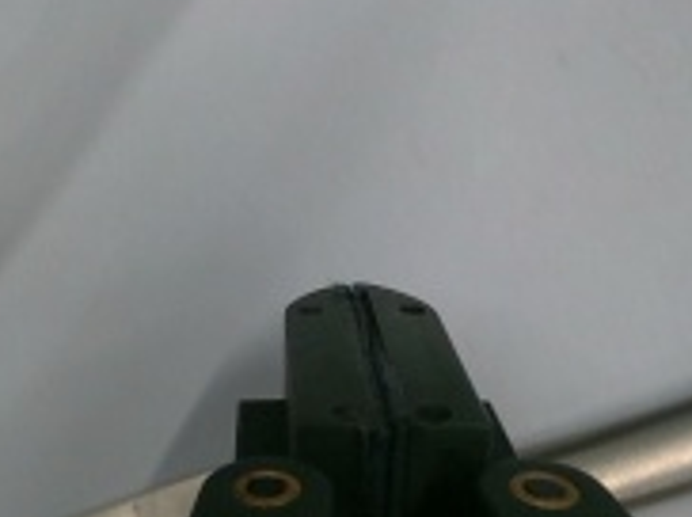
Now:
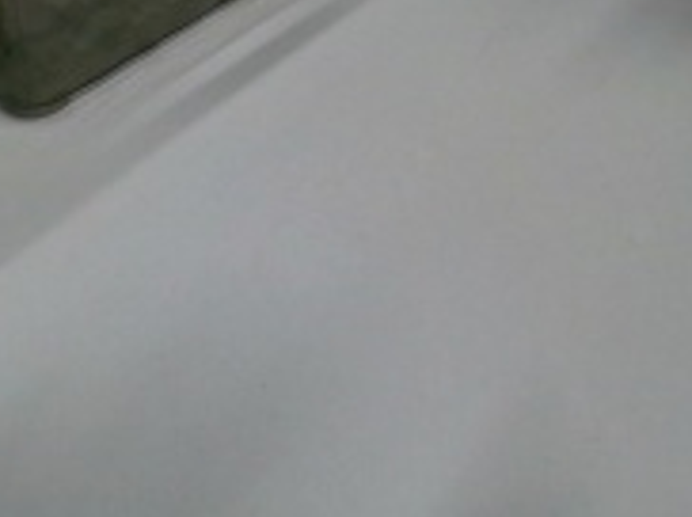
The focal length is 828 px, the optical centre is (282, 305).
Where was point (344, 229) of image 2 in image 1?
[530, 46]
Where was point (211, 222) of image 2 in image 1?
[328, 71]
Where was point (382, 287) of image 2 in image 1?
[608, 138]
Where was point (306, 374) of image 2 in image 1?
[527, 311]
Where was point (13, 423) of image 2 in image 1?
[130, 469]
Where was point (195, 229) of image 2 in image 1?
[309, 89]
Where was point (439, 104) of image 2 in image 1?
out of view
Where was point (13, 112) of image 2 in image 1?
out of view
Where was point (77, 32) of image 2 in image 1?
out of view
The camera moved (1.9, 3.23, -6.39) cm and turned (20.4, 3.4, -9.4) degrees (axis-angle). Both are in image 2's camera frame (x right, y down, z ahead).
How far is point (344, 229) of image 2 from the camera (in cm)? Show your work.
Same point in image 1: (530, 46)
Lens distortion: small
Without the rotation = (530, 46) rotated by (-20.4, -3.4, 9.4) degrees = (482, 387)
Parallax in y = 387 − 229 = 158 px
Pixels from centre = 387 − 305 = 82 px
Depth = (focal length × move down − pixels from centre × move ahead) / parallax = (828 × 3.23 − 82 × (-6.39)) / 158 = (2674.44 − (-523.98)) / 158 = 3198.42 / 158 = 20.2 cm
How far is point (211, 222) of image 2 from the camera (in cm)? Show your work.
Same point in image 1: (328, 71)
Lens distortion: small
Without the rotation = (328, 71) rotated by (-20.4, -3.4, 9.4) degrees = (290, 377)
Parallax in y = 377 − 222 = 155 px
Pixels from centre = 377 − 305 = 72 px
Depth = (focal length × move down − pixels from centre × move ahead) / parallax = (828 × 3.23 − 72 × (-6.39)) / 155 = (2674.44 − (-460.08)) / 155 = 3134.52 / 155 = 20.2 cm
